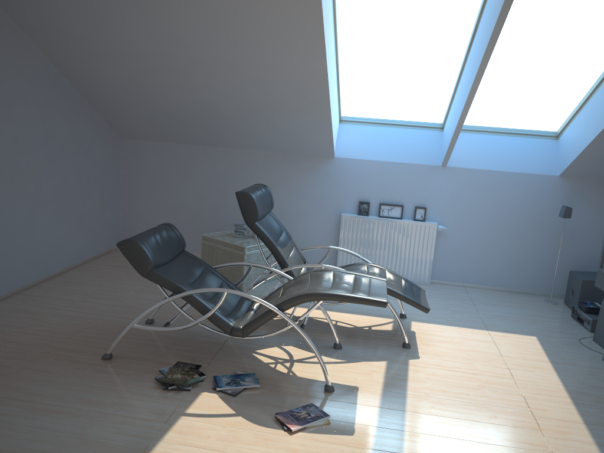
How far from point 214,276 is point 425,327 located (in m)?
2.18

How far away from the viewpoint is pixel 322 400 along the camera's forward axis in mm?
3639

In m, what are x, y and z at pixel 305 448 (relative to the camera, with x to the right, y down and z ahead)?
(0.02, 1.31, 3.09)

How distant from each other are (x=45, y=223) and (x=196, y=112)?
204cm

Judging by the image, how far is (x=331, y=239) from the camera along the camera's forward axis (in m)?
6.85

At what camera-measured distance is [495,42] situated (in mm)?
4189

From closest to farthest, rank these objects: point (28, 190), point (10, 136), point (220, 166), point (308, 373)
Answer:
point (308, 373) → point (10, 136) → point (28, 190) → point (220, 166)

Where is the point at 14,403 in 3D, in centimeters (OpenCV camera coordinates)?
(-182, 112, 332)

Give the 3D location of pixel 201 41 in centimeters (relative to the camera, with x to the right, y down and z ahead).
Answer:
(-91, -166, 471)

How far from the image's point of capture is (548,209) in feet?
20.9

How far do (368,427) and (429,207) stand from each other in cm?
377

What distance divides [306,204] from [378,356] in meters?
2.83

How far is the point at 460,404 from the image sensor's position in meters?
3.72

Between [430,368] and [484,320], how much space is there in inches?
59.7

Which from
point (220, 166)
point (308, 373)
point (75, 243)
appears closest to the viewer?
point (308, 373)

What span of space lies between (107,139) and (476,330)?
4963 mm

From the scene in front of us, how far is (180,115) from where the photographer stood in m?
6.13

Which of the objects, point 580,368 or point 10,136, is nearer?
point 580,368

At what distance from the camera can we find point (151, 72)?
5.32 metres

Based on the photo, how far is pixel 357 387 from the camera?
12.7 feet

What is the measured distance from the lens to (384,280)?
4.23 meters

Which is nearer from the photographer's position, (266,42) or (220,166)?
(266,42)

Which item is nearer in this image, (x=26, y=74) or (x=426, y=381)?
(x=426, y=381)
